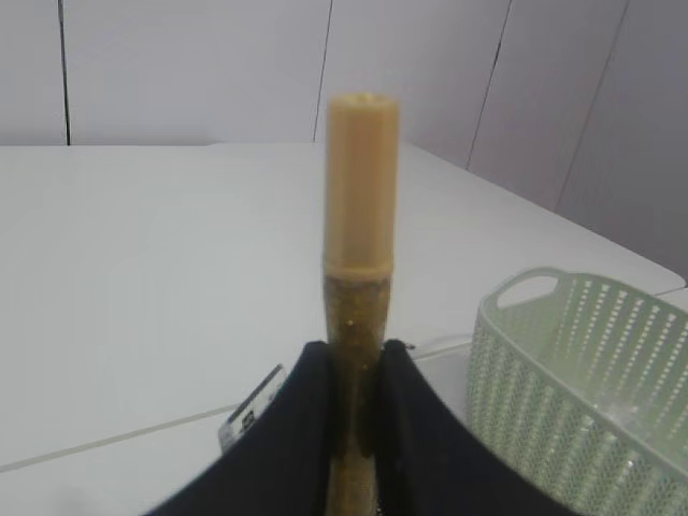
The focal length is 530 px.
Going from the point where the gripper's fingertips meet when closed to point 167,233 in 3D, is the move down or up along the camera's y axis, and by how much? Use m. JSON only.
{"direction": "up", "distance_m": 0.038}

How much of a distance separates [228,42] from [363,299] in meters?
0.803

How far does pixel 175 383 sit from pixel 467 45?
91.2cm

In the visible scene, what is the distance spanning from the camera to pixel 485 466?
0.073 meters

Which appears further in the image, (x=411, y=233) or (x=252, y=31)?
(x=252, y=31)

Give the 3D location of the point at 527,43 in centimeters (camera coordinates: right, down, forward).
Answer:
(38.5, -41.4, 112.1)

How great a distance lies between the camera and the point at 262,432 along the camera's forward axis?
81mm

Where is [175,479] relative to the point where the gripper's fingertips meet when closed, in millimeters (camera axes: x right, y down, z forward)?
(-93, 98, 167)

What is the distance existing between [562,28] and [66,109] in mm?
991

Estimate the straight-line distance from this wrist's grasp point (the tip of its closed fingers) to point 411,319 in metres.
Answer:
0.355

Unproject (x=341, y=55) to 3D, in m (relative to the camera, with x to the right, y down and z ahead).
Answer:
(-0.005, -0.320, 0.918)

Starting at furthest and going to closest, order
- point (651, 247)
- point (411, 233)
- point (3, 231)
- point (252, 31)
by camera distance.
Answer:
point (651, 247)
point (252, 31)
point (411, 233)
point (3, 231)

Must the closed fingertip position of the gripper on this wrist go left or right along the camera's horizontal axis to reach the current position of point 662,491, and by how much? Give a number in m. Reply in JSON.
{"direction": "right", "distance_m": 0.137}

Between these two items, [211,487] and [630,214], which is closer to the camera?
[211,487]

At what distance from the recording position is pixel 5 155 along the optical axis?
677 millimetres

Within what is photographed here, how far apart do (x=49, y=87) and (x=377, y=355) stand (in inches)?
30.51

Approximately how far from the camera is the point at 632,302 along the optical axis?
1.265 ft

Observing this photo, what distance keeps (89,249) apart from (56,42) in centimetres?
37.2

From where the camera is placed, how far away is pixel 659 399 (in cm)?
37.7

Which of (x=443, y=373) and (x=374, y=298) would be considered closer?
(x=374, y=298)

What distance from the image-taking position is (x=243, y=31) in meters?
0.819

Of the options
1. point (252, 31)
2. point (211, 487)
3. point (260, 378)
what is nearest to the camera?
point (211, 487)

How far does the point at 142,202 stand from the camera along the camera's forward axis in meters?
0.605

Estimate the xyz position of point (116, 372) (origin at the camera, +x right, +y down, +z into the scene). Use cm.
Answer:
(-15.2, 8.8, 35.4)

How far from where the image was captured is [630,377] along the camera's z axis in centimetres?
39.1

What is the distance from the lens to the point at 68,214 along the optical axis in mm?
553

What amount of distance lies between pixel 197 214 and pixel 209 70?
0.321 m
